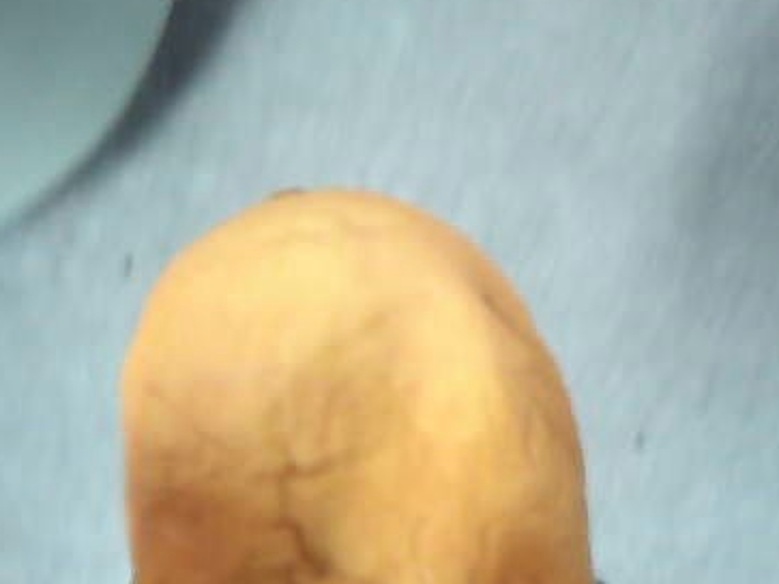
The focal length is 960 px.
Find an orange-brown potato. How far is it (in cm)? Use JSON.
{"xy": [355, 546], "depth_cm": 9.0}
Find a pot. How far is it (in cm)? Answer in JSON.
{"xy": [3, 74], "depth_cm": 26.6}
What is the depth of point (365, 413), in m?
0.089
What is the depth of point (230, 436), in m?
0.090
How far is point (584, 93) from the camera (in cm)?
34.3
